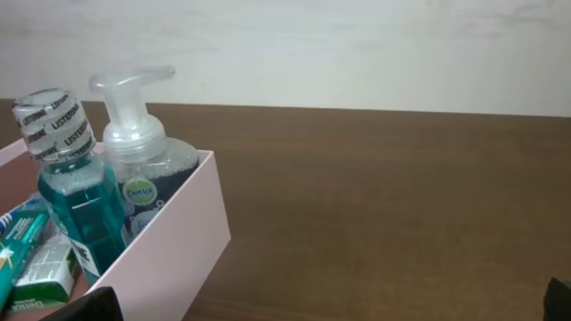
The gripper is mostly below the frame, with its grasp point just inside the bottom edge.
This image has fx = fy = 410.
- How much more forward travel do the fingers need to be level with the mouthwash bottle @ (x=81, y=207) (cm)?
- ~12 centimetres.
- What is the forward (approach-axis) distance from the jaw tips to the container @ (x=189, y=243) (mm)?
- ~181 millimetres.
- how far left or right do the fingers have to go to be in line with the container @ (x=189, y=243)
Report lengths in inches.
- 4 inches left.
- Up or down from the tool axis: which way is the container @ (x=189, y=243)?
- Down.
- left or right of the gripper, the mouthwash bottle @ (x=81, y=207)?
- Left.
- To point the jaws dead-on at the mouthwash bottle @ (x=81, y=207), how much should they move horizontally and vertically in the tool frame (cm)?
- 13 centimetres left, then 4 centimetres down.
